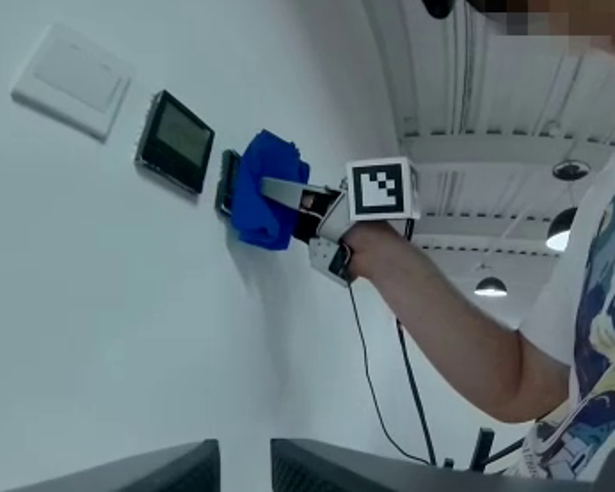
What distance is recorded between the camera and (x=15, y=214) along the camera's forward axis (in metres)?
0.123

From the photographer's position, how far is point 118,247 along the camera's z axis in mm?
200

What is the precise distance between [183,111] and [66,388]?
0.987 feet

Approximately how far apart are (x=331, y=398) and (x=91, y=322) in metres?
0.719

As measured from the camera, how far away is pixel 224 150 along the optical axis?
0.354 metres

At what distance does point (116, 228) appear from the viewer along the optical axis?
0.201 m

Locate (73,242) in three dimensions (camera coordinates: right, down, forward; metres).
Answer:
(-0.180, -0.012, 0.163)

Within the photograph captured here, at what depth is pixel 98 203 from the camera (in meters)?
0.187

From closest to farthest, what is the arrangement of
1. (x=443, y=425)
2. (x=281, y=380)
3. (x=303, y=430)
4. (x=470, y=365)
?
1. (x=470, y=365)
2. (x=281, y=380)
3. (x=303, y=430)
4. (x=443, y=425)

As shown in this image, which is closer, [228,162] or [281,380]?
[228,162]

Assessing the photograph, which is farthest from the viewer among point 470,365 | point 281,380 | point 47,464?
point 281,380

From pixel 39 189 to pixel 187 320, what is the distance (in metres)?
0.194

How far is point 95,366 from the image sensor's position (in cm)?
16.1

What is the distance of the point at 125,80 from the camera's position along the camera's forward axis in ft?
0.688

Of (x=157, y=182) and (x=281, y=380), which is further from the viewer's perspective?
(x=281, y=380)

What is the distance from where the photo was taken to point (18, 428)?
90 mm

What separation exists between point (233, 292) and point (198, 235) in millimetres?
96

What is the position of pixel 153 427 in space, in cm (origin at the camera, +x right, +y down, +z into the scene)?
(-15.1, 18.2, 19.9)

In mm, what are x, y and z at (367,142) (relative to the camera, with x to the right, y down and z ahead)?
(291, -494, 1323)

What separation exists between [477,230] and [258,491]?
15.142 ft

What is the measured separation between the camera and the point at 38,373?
0.117m

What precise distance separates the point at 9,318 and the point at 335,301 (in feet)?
2.307

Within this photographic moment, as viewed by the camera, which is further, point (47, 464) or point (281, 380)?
point (281, 380)
